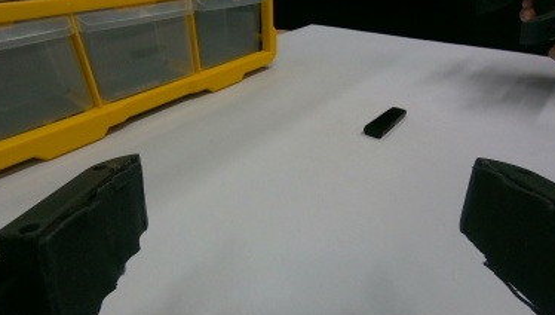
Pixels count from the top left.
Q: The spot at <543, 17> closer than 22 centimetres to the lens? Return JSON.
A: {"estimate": false}
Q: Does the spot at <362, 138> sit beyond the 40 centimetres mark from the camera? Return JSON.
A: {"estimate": false}
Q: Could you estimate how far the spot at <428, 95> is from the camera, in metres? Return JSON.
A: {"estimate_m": 0.381}
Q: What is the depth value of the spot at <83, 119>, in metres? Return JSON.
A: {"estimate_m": 0.282}
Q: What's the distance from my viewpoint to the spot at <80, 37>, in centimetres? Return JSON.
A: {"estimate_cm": 26.7}
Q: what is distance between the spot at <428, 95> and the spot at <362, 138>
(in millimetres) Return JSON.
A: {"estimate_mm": 140}
